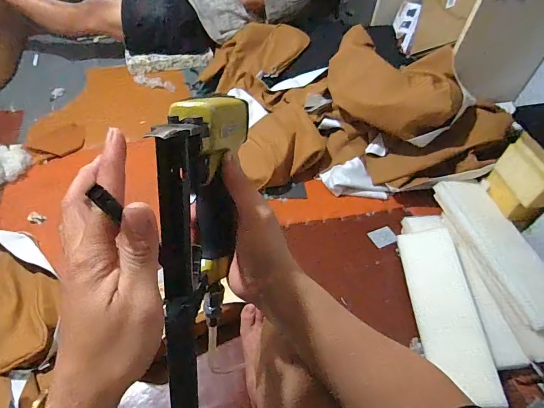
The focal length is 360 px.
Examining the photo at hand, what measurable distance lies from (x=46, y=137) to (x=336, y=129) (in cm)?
102.2

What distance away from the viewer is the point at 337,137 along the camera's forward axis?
1208 millimetres

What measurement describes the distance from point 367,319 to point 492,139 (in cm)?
57.2

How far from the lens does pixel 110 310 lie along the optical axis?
7.72 inches

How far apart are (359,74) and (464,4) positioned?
17.04 inches

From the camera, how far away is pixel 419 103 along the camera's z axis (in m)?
1.082

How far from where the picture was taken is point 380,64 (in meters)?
1.108

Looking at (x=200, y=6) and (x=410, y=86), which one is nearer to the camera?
(x=410, y=86)

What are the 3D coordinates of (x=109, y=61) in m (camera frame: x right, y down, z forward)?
(-0.695, -0.601, 1.515)

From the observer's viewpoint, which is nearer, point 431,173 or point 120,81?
point 431,173

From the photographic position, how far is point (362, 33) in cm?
126.0

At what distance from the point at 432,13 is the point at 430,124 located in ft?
1.751

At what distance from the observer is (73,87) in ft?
4.690

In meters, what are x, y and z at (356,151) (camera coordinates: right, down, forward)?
(0.259, -0.161, 1.194)

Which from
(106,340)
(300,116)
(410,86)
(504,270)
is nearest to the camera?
(106,340)

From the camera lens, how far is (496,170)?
1.055 metres

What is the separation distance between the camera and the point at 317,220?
1125mm

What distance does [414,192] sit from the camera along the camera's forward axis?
1134mm

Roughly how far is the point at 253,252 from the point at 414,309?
2.405 feet

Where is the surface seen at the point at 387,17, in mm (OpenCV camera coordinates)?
(423, -692, 1472)

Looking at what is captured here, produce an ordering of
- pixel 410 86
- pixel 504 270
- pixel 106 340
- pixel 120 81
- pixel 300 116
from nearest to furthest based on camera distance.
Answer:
pixel 106 340 < pixel 504 270 < pixel 410 86 < pixel 300 116 < pixel 120 81

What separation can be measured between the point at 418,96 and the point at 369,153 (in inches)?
7.85

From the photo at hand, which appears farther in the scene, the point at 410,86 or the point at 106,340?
the point at 410,86
